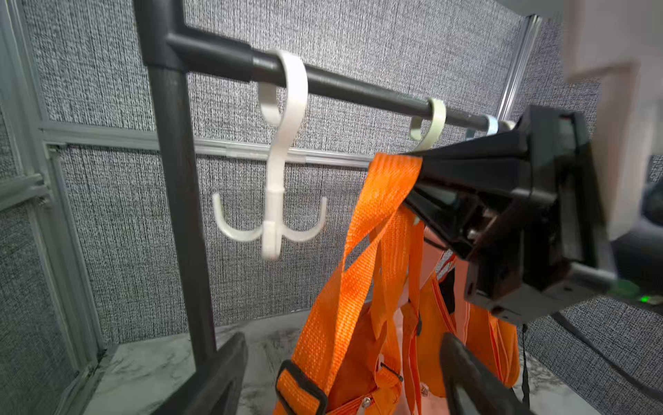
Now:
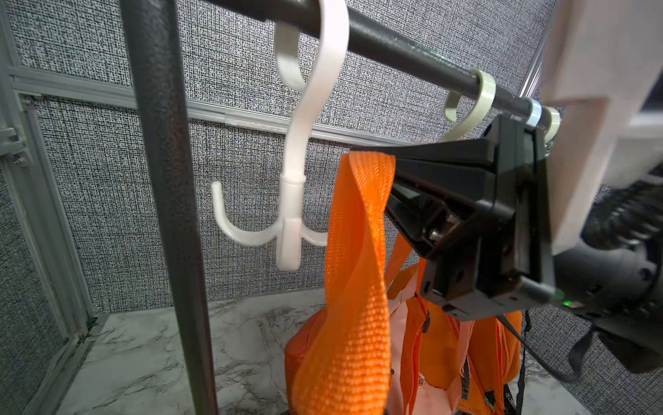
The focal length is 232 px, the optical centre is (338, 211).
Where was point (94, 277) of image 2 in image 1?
[105, 308]
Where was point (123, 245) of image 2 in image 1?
[133, 275]
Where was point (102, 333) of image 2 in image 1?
[111, 363]
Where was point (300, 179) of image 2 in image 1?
[279, 190]
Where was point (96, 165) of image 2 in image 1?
[110, 201]
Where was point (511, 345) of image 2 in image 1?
[509, 348]
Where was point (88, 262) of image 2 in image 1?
[100, 294]
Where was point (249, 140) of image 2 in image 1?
[249, 169]
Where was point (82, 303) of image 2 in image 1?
[92, 334]
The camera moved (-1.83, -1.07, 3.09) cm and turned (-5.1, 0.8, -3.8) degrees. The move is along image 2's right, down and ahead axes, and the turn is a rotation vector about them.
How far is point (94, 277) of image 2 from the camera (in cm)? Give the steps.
Match in image 1: (105, 308)
Lens distortion: small
Corrected for the turn = (105, 308) rotated by (5.1, -0.8, 3.8) degrees = (100, 270)
Parallax in y = 270 - 277 = -7 px, too small to triangulate
Depth by eye ~ 52.5 cm
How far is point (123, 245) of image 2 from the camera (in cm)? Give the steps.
Match in image 1: (133, 275)
Lens distortion: small
Corrected for the turn = (133, 275) rotated by (5.1, -0.8, 3.8) degrees = (128, 240)
Parallax in x = 128 - 123 = 5 px, too small to triangulate
Depth by eye ~ 52.4 cm
